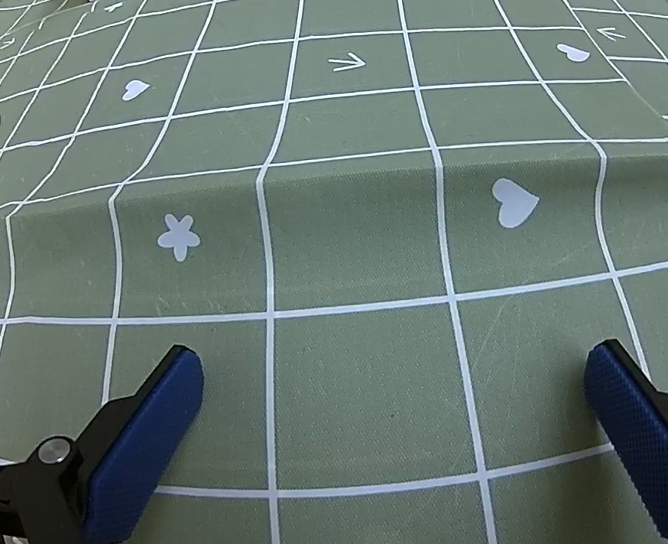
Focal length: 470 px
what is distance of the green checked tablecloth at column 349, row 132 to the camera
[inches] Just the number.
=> 6.1
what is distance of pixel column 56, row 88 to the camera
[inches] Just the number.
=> 8.0
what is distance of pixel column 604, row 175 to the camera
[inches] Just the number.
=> 5.0
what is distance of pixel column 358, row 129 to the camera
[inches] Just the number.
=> 6.1
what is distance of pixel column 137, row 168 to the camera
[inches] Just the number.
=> 6.2
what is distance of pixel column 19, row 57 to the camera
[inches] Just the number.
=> 9.2
